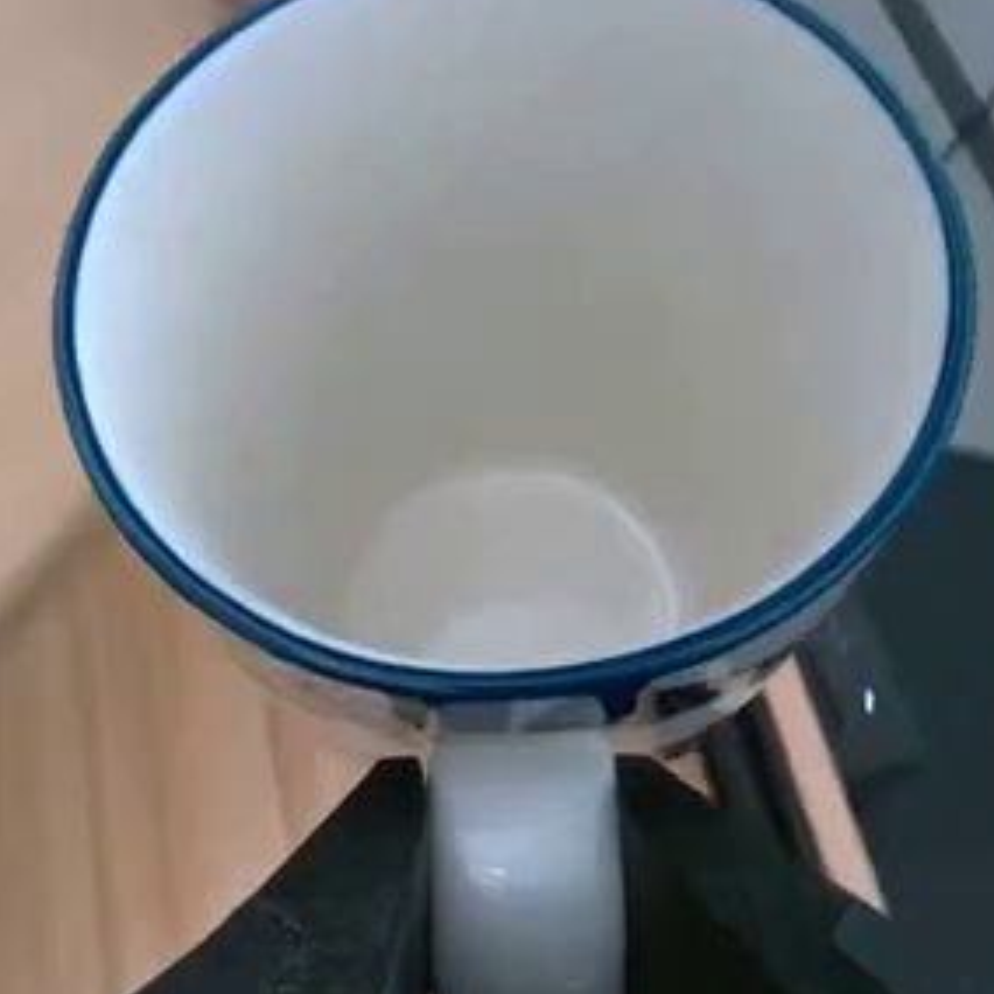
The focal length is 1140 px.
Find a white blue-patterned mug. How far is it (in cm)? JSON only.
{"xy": [516, 302], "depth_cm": 15.0}
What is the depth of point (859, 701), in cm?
80.1
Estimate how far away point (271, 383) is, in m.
0.14
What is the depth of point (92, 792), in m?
0.35
